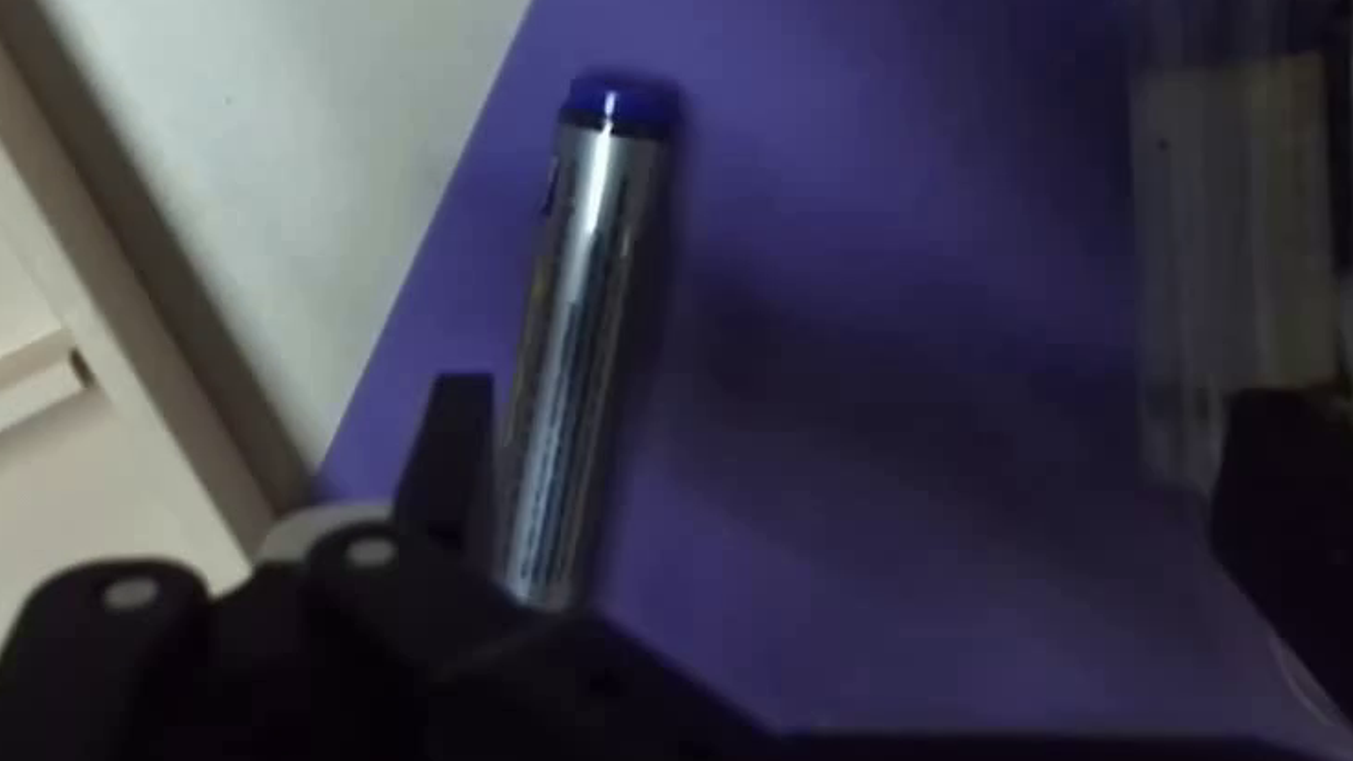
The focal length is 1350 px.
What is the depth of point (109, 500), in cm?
23.3
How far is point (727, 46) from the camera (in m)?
0.230
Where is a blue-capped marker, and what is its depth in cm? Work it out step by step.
Position in the image: (616, 120)
Opposite edges: (523, 331), (623, 348)
Span in pixels = √((623 − 523)² + (348 − 331)²) = 101 px
True span ≈ 1.7 cm
Distance = focal length × true span ÷ span in pixels = 1350 × 1.7 ÷ 101 = 22.7 cm
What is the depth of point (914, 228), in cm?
24.0
